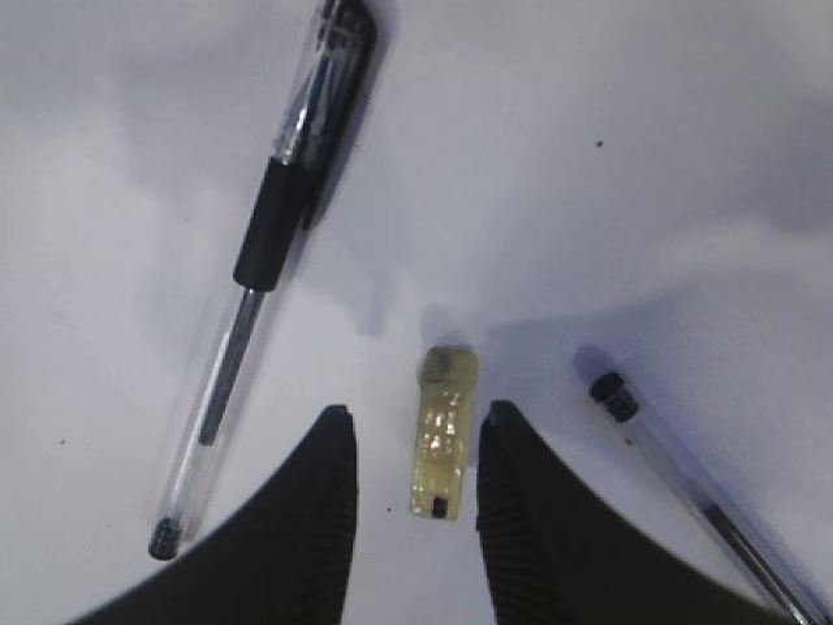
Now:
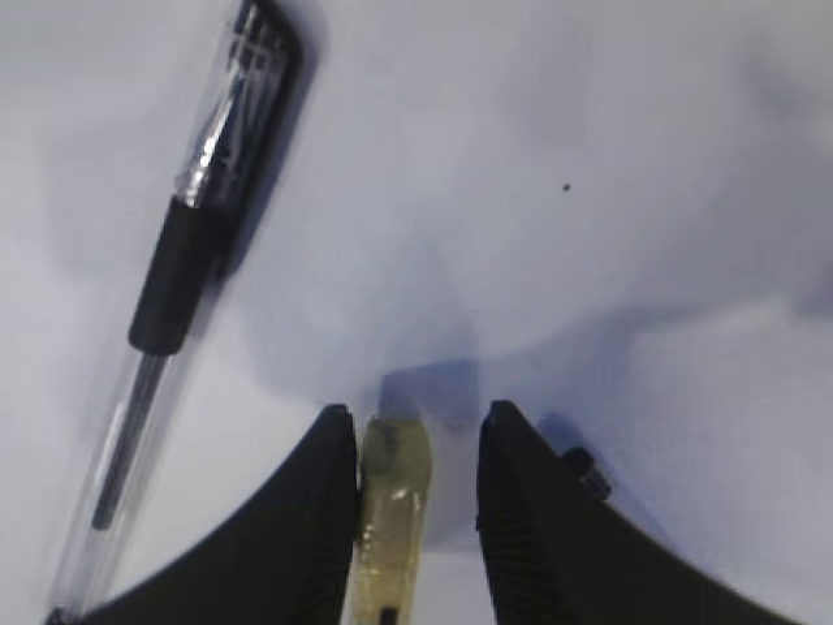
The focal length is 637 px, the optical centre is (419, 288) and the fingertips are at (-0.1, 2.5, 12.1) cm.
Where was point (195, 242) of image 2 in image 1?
[288, 196]
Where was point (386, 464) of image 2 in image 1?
[441, 377]
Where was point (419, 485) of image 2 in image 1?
[468, 390]
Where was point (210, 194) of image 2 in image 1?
[301, 155]
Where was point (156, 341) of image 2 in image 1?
[256, 280]
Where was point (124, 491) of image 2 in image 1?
[226, 410]
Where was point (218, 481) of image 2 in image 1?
[305, 402]
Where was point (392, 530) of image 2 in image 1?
[443, 427]
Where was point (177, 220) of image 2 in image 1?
[274, 177]
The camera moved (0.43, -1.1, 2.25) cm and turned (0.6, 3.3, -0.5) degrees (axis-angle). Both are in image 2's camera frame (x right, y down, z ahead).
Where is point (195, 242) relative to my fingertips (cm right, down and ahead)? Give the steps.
Same point in image 1: (288, 196)
Lens distortion: small
Corrected for the turn = (288, 196) rotated by (-0.6, -3.3, 0.5) degrees = (250, 200)
Parallax in x = 250 - 195 = 55 px
Pixels from centre = 250 - 419 = -169 px
Depth = (focal length · move right - pixels from centre · move ahead) / parallax = (637 · 0.43 - (-169) · 2.25) / 55 = (273.91 - (-380.25)) / 55 = 654.16 / 55 = 11.9 cm
Right of the camera = (x - centre x) · depth / focal length = (195 - 419) · 11.9 / 637 = -4.2 cm
Down from the camera = (y - centre y) · depth / focal length = (242 - 288) · 11.9 / 637 = -0.9 cm
Offset = (right, down, depth) - fingertips = (-4.2, -0.9, 11.9) - (-0.1, 2.5, 12.1) = (-4.1, -3.4, -0.2) cm
Would the fingertips close on that exact spot? no
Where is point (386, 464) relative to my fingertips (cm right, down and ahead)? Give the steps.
Same point in image 1: (441, 377)
Lens distortion: small
Corrected for the turn = (441, 377) rotated by (-0.6, -3.3, 0.5) degrees = (403, 384)
Parallax in y = 384 - 464 = -80 px
Pixels from centre = 384 - 288 = 96 px
Depth = (focal length · move down - pixels from centre · move ahead) / parallax = (637 · (-1.1) - 96 · 2.25) / (-80) = (-700.7 - 216) / (-80) = -916.7 / (-80) = 11.5 cm
Right of the camera = (x - centre x) · depth / focal length = (386 - 419) · 11.5 / 637 = -0.6 cm
Down from the camera = (y - centre y) · depth / focal length = (464 - 288) · 11.5 / 637 = 3.2 cm
Offset = (right, down, depth) - fingertips = (-0.6, 3.2, 11.5) - (-0.1, 2.5, 12.1) = (-0.5, 0.7, -0.6) cm
Would the fingertips close on that exact spot? yes
